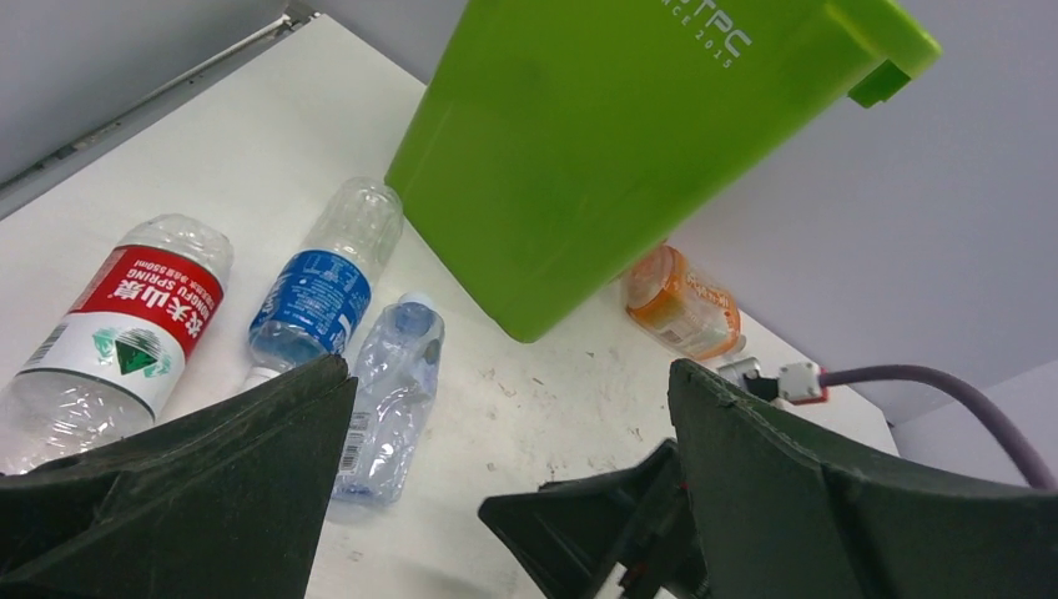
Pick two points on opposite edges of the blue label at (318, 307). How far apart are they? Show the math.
Actual size ~ 6.0 cm
Endpoints: (275, 284), (355, 327)
Apparent size = sqrt((355 - 275)**2 + (327 - 284)**2) = 91 px
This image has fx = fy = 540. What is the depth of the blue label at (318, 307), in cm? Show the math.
Depth = focal length * actual size / apparent size = 540 * 6.0 / 91 = 35.6 cm
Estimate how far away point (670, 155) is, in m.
0.372
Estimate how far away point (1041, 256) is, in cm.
72.1
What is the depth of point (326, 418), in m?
0.129
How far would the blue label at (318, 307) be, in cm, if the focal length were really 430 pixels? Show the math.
Depth = focal length * actual size / apparent size = 430 * 6.0 / 91 = 28.4 cm
